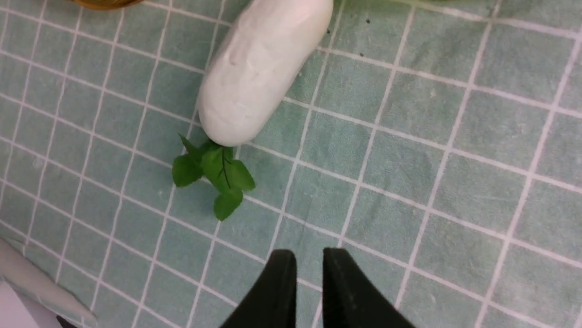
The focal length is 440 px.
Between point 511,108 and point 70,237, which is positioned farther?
point 70,237

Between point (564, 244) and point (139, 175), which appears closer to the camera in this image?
point (564, 244)

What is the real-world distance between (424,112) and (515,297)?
0.405 ft

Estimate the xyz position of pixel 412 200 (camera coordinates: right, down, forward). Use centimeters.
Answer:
(7.9, 2.4, 28.5)

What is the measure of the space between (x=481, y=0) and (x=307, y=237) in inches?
7.42

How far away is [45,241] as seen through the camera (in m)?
0.421

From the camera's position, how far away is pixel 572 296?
25.1cm

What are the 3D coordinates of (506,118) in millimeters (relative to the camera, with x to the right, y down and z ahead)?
(128, -27, 263)

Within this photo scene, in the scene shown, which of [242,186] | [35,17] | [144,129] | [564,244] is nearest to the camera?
[564,244]

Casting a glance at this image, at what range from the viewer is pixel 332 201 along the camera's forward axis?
0.306 meters

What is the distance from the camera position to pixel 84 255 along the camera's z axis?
15.80 inches

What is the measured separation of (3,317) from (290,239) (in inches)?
12.52

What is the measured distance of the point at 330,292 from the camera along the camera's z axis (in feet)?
0.314

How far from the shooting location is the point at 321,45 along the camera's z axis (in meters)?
0.308

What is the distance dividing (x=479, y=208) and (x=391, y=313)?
21.0 centimetres

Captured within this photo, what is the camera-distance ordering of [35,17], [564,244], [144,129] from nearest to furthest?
1. [564,244]
2. [144,129]
3. [35,17]

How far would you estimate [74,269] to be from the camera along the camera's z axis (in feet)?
1.338

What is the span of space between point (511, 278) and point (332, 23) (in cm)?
19.9

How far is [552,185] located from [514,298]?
0.070m

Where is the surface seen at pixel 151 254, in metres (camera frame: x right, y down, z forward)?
(-0.117, 0.076, 0.370)

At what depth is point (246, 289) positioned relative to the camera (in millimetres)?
335

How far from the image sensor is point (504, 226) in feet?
0.867

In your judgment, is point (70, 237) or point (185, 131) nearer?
point (185, 131)
